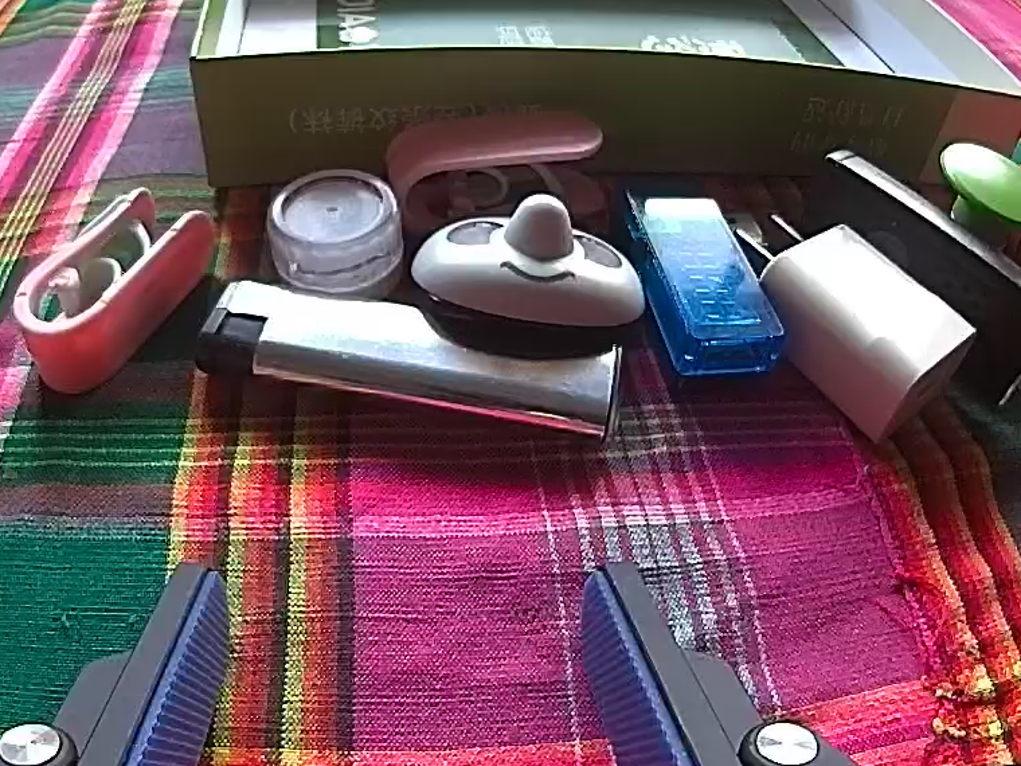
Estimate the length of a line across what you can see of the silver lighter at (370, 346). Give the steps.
Real span ≈ 7.8 cm
Endpoints: (206, 318), (618, 390)
Span in pixels = √((618 − 206)² + (390 − 318)²) = 418 px
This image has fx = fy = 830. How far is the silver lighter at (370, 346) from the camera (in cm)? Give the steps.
Distance = focal length × real span ÷ span in pixels = 830 × 7.8 ÷ 418 = 15.5 cm
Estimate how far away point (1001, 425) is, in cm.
14.7
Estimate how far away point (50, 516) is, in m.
0.136
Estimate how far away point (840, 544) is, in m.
0.131
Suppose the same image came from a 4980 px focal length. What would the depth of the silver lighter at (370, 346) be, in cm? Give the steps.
Distance = focal length × real span ÷ span in pixels = 4980 × 7.8 ÷ 418 = 92.9 cm
